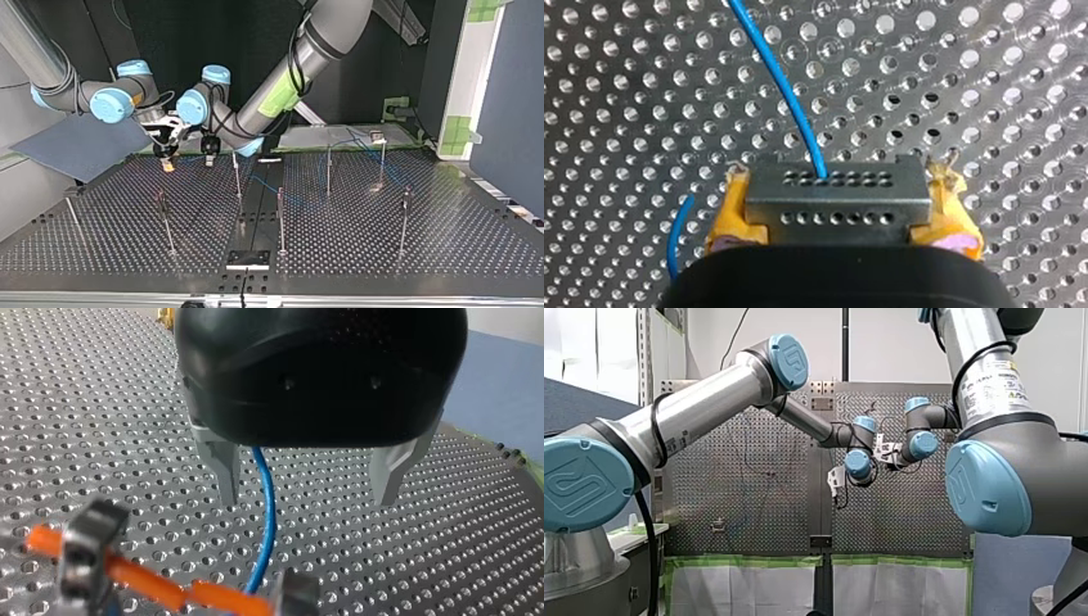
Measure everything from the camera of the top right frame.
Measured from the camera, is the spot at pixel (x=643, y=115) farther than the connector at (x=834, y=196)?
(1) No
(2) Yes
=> (2) Yes
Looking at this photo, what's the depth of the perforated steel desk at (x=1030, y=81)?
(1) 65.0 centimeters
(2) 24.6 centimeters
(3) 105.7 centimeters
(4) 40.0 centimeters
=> (2) 24.6 centimeters
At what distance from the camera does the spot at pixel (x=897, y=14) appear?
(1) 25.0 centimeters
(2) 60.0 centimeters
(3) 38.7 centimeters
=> (1) 25.0 centimeters
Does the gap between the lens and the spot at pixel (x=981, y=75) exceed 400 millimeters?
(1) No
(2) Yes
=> (1) No
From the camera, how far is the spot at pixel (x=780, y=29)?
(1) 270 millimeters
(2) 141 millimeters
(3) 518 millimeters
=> (1) 270 millimeters
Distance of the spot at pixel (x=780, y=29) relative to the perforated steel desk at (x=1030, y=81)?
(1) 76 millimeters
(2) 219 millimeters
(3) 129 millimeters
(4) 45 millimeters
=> (3) 129 millimeters
